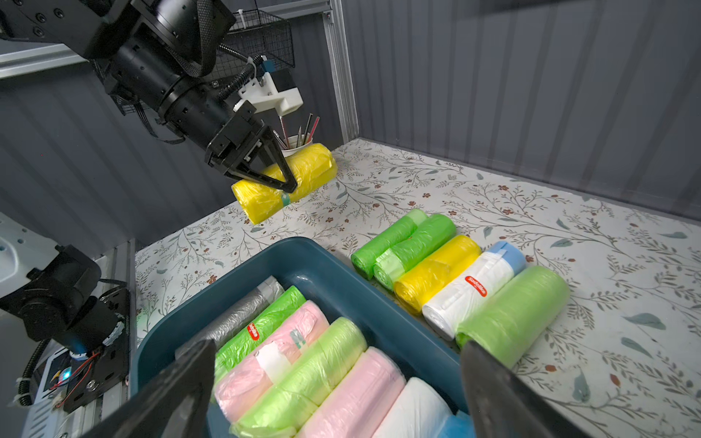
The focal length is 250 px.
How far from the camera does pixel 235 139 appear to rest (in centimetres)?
25.2

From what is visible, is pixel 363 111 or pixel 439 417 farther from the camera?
pixel 363 111

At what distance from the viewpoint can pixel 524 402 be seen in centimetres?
6.5

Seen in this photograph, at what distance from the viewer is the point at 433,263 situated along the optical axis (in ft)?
1.089

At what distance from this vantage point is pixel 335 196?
1.971 feet

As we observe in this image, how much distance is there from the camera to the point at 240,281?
353 mm

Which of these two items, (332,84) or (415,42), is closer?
(415,42)

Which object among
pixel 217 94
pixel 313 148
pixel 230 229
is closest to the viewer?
pixel 217 94

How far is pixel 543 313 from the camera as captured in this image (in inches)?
10.07

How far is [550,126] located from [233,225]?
68.4 cm

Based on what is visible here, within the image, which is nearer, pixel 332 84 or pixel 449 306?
pixel 449 306

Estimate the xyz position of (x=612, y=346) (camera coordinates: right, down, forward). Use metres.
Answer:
(0.285, 0.128, 0.257)

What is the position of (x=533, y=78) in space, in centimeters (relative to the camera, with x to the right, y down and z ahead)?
(35.2, -23.1, 44.5)

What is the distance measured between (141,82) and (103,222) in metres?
0.571

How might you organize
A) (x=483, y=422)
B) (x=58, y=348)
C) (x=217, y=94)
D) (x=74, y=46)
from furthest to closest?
(x=58, y=348) > (x=217, y=94) > (x=74, y=46) > (x=483, y=422)

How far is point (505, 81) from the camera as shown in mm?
482

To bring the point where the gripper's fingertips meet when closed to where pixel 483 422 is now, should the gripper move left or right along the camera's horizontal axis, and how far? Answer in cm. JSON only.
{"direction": "right", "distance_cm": 4.7}

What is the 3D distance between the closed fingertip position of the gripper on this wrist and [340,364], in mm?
183

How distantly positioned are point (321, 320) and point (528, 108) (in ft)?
1.717

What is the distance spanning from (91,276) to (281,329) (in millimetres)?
310

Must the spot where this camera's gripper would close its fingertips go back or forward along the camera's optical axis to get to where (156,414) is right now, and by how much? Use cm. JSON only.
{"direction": "back", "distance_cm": 3.0}

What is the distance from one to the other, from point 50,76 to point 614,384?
962 mm

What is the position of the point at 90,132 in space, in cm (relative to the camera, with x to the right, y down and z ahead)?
(-55.5, -17.1, 54.6)

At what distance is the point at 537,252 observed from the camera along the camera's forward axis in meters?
0.363

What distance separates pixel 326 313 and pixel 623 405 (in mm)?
304

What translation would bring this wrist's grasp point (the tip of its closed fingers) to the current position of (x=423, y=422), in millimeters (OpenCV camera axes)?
(70, 112, 111)

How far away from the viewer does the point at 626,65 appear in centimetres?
35.6
